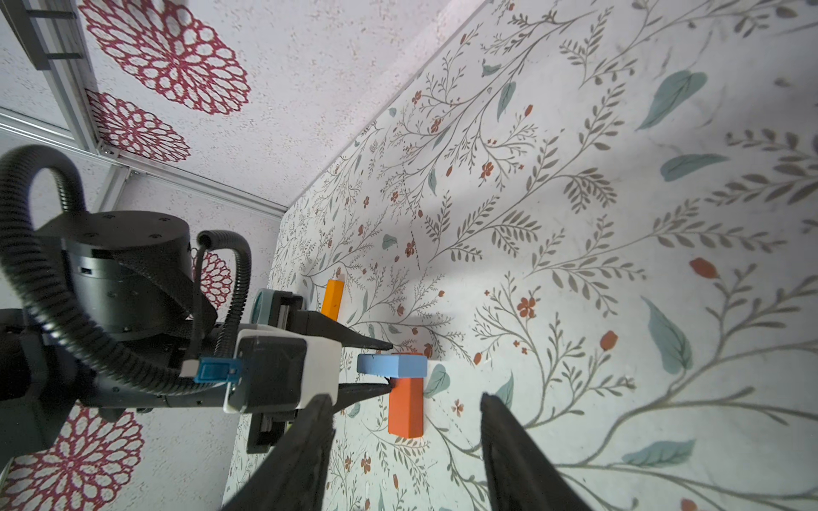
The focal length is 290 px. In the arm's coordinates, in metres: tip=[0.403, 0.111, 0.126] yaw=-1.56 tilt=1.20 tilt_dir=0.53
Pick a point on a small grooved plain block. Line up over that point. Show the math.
Small grooved plain block: at (390, 366)
Going straight down, the gripper lands at: (564, 406)
Error right in the image ≈ -0.102 m
Error up in the image ≈ 0.025 m
Image right, in the arm's axes = (cos(yaw), sin(yaw)) = (cos(-1.56), sin(-1.56)) = (0.011, -1.000)
Image up, in the arm's axes = (-sin(yaw), cos(yaw)) = (1.000, 0.011)
Move = error right · image right + error up · image up = -0.102 · (0.011, -1.000) + 0.025 · (1.000, 0.011) = (0.024, 0.102) m
New position = tip + move = (0.403, 0.111) + (0.024, 0.102) = (0.427, 0.213) m
Distance to move = √(0.024² + 0.102²) = 0.105 m
Lined up before moving (within 0.02 m)? 0.105 ≥ 0.02, so no
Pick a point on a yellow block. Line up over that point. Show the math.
Yellow block: at (333, 290)
Going straight down, the gripper lands at: (564, 406)
Error right in the image ≈ -0.278 m
Error up in the image ≈ 0.135 m
Image right, in the arm's axes = (cos(yaw), sin(yaw)) = (cos(-1.56), sin(-1.56)) = (0.011, -1.000)
Image up, in the arm's axes = (-sin(yaw), cos(yaw)) = (1.000, 0.011)
Move = error right · image right + error up · image up = -0.278 · (0.011, -1.000) + 0.135 · (1.000, 0.011) = (0.132, 0.279) m
New position = tip + move = (0.403, 0.111) + (0.132, 0.279) = (0.535, 0.390) m
Distance to move = √(0.132² + 0.279²) = 0.309 m
Lined up before moving (within 0.02 m)? 0.309 ≥ 0.02, so no
